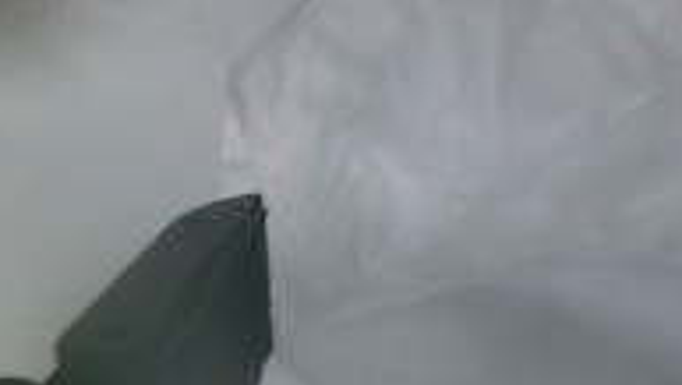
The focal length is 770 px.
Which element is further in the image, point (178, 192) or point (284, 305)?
point (178, 192)

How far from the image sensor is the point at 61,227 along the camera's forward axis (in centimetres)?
21.9

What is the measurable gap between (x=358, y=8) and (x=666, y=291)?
123mm

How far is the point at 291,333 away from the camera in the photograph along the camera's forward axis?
18.2 centimetres

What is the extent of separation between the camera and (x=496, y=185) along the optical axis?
0.610ft

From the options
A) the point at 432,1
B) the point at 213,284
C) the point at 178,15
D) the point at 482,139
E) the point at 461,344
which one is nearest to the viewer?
the point at 213,284

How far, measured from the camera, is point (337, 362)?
17.5cm

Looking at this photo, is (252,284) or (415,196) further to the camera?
(415,196)

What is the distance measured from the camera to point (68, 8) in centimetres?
27.4

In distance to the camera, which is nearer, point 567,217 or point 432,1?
point 567,217

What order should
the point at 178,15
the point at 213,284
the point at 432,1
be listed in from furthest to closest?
the point at 178,15
the point at 432,1
the point at 213,284

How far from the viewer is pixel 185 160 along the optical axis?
0.221 meters

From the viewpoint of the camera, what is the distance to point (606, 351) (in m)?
0.159

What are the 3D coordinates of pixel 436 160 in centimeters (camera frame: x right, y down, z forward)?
(2.5, -0.8, 19.5)

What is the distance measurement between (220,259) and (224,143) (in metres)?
0.137

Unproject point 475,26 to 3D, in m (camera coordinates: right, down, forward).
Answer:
(0.038, -0.047, 0.212)

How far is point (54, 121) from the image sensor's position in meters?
0.244

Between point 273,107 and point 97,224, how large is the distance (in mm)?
56

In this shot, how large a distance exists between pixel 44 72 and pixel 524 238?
16.6 cm

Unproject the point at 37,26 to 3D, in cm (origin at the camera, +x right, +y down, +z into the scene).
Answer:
(-10.0, -5.6, 27.4)

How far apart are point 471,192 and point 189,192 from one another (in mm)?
77

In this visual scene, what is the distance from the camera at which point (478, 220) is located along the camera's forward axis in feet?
0.600
